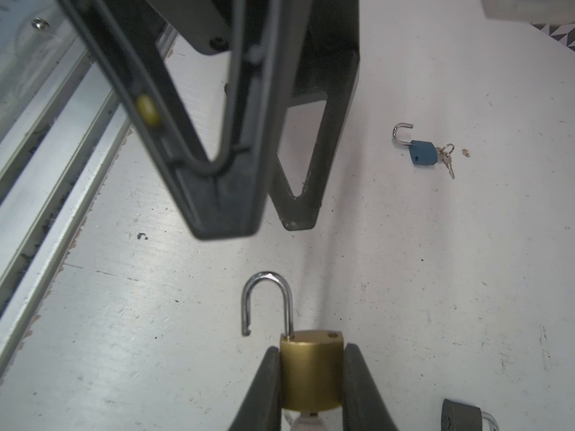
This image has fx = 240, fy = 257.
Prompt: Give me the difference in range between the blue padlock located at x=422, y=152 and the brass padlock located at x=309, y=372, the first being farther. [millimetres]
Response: 172 millimeters

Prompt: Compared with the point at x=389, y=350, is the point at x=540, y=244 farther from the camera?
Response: yep

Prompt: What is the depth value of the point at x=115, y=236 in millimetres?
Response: 170 millimeters

